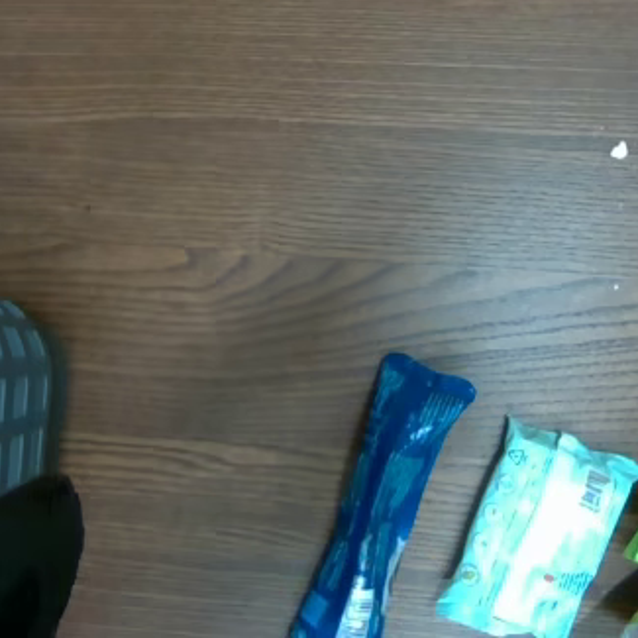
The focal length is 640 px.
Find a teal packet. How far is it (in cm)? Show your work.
Pixel: (558, 487)
Endpoints: (477, 514), (599, 562)
Apparent size = sqrt((599 - 477)^2 + (562 - 514)^2) = 131 px
Real size ≈ 7.5 cm
Depth = focal length * real size / apparent size = 640 * 7.5 / 131 = 36.6 cm
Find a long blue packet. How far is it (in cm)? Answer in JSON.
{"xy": [425, 399], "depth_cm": 37.7}
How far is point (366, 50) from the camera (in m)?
0.424
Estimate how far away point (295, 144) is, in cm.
42.1
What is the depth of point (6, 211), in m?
0.422
